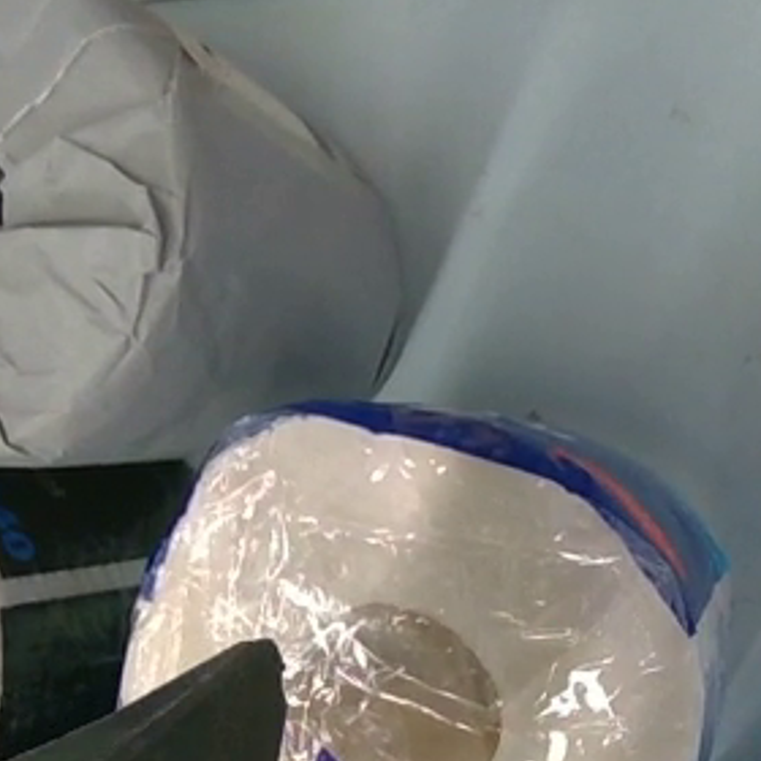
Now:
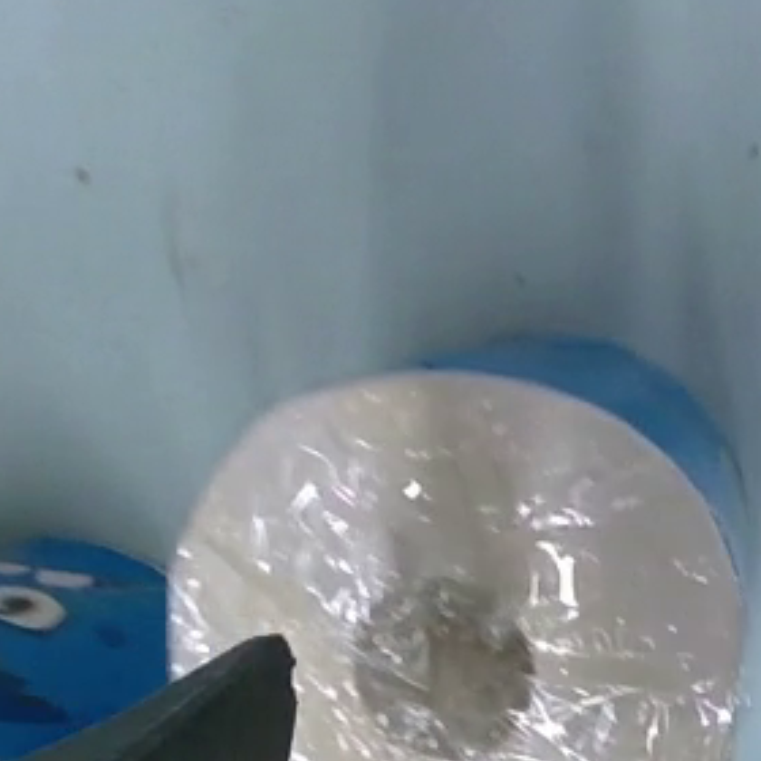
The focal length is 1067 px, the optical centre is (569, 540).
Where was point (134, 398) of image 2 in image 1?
hidden
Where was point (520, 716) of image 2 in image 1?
out of view
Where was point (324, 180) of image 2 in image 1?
out of view
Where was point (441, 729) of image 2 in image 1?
out of view
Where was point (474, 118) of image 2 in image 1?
out of view
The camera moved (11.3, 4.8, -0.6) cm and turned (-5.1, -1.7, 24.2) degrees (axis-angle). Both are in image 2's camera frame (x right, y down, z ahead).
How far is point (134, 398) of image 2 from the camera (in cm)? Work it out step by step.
Match in image 1: hidden, so can't triangulate
Estimated depth ≈ 30.1 cm
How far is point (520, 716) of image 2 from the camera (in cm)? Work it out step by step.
Match in image 1: out of view, so can't triangulate
Estimated depth ≈ 19.4 cm
